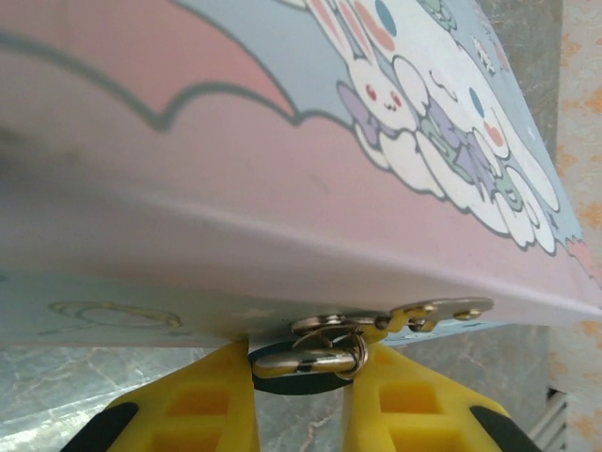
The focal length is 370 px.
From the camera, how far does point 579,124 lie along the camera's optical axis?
473 millimetres

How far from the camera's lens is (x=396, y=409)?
0.236 ft

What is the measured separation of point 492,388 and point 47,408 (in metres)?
0.362

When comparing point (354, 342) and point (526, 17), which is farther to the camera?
point (526, 17)

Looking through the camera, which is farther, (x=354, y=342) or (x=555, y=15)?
(x=555, y=15)

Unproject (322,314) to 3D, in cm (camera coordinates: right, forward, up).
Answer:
(0.5, 7.2, -1.7)

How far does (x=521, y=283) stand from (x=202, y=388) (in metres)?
0.069

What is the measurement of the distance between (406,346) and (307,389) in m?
0.188

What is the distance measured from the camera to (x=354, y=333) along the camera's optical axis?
7.5 cm

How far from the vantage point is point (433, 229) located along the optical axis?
6.3cm

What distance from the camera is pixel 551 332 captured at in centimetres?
50.2

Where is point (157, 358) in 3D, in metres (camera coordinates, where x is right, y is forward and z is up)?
(-0.054, 0.144, -0.051)

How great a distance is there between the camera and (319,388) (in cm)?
8.4

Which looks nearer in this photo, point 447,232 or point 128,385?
point 447,232

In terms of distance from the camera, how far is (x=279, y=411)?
0.602 feet

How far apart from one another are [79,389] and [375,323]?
0.363 feet

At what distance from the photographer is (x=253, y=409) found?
2.46 inches

